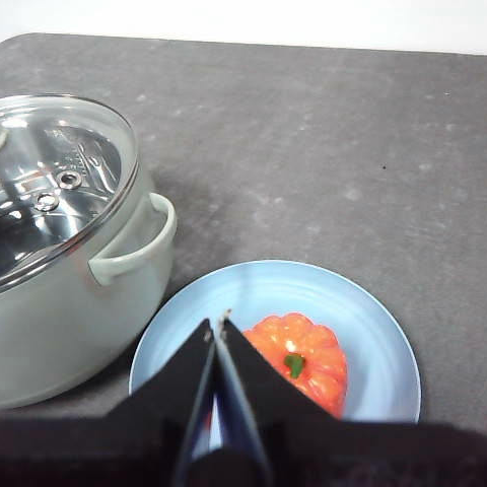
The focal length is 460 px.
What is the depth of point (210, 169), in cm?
53.6
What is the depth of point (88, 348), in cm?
31.2
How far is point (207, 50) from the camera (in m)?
0.77
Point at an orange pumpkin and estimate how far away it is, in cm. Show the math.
Location: (301, 349)
Edge pixels: (267, 318), (346, 388)
Span in pixels = sqrt((346 - 267)**2 + (388 - 318)**2) = 106 px
Actual span ~ 6.6 cm
Distance = focal length * actual span / span in pixels = 460 * 6.6 / 106 = 28.6 cm
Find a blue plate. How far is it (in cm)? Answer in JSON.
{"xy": [259, 289], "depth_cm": 39.0}
